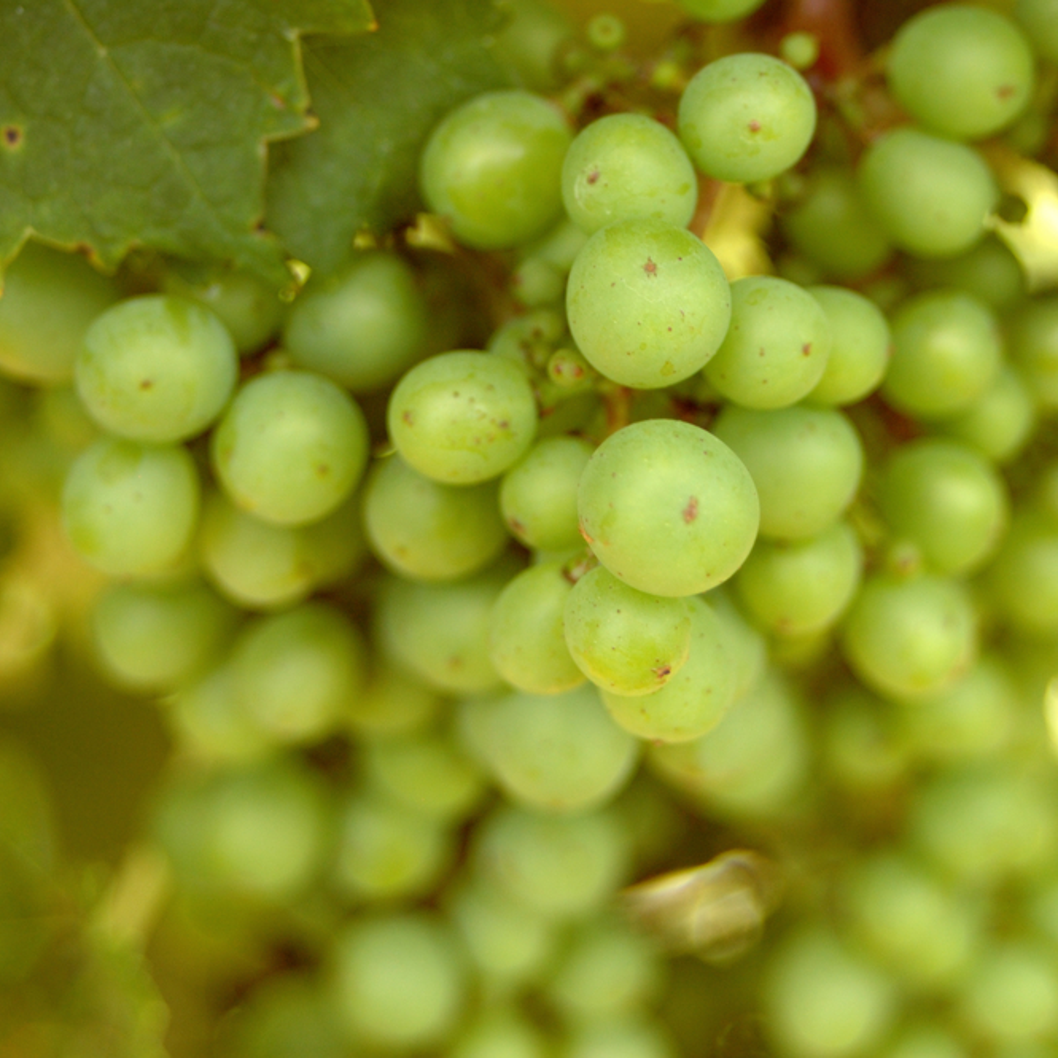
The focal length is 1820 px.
Query: What depth would a depth sensor at the camera report for the green grape near [667, 508]?
Result: 13.0 cm
Query: How far away from the viewer does the small immature grape near [746, 118] sit?
Result: 14.8 cm
Query: Check if the spot at pixel [794, 256] is closer to camera than the spot at pixel [529, 638].
Result: no
Query: distance camera the spot at pixel [514, 139]
Result: 15.7 cm
Query: What's the distance between the spot at pixel [241, 861] and the green grape near [667, 508]?
Result: 9.1 cm
Query: How far off is the spot at pixel [241, 861] from whoever took this picture?
Result: 19.8 cm
